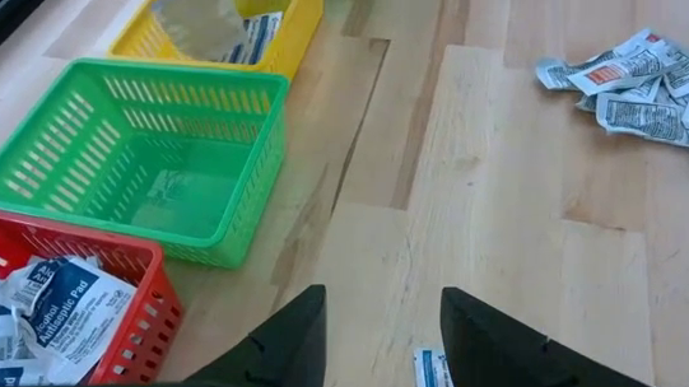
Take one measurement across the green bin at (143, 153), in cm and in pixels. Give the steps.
True size ~ 15.0 cm
Edge pixels: (30, 114), (275, 179)
Apparent size = sqrt((275 - 30)**2 + (179 - 114)**2) = 253 px
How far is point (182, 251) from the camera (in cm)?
21.1
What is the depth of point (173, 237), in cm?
18.9
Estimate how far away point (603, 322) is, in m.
0.205
